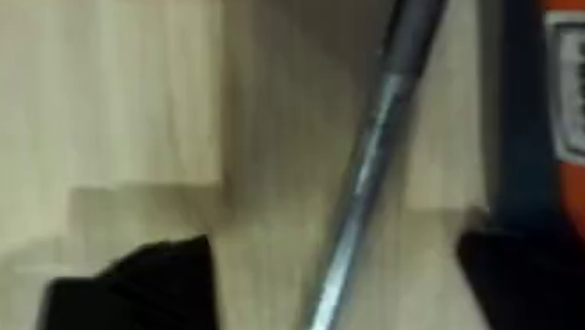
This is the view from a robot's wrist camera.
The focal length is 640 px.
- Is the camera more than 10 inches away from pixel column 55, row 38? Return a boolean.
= false
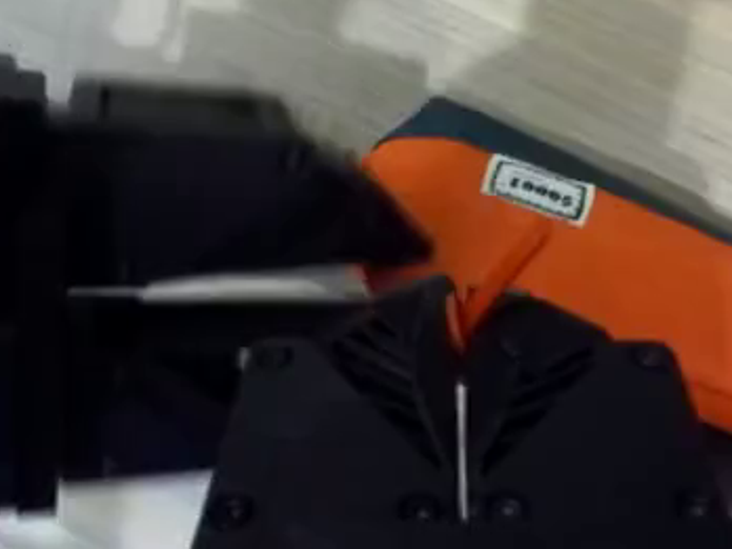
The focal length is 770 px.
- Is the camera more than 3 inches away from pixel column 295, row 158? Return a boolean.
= true
